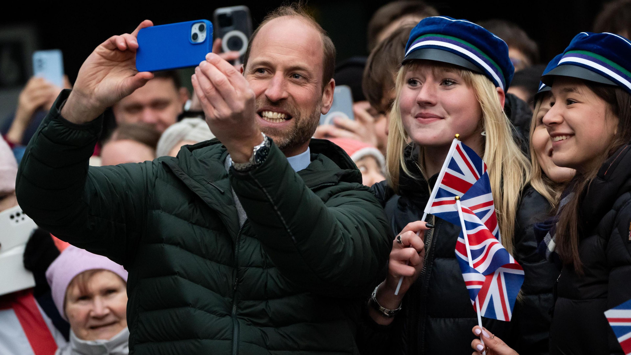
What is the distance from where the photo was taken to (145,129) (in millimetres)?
9570

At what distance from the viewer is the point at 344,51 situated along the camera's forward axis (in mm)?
17109

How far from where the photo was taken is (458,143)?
16.7 feet

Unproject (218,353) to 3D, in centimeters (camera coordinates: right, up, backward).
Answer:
(-28, -51, -419)

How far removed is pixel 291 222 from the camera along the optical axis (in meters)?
3.71

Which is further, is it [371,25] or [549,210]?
[371,25]

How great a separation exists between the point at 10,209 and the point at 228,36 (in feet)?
6.59

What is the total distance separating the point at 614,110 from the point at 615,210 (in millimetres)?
548

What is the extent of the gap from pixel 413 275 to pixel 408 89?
0.94 metres

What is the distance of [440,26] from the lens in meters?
5.50

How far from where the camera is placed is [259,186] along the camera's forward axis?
12.0 ft

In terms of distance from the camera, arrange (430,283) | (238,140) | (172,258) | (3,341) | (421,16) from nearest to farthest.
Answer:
(238,140)
(172,258)
(430,283)
(3,341)
(421,16)

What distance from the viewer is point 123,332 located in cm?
723

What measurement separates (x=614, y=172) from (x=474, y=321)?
40.8 inches

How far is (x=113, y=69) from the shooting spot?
14.2ft

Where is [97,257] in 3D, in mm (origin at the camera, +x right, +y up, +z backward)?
(-1104, -407, -7324)

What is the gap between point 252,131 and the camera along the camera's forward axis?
12.1ft

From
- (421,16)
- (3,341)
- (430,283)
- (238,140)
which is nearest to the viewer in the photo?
(238,140)

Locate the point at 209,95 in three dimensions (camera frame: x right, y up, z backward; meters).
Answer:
(-0.27, 0.21, -3.63)

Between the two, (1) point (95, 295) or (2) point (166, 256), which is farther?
(1) point (95, 295)

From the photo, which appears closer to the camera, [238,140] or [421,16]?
[238,140]

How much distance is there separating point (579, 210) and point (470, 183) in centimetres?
74

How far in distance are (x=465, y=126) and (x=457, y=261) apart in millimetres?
554
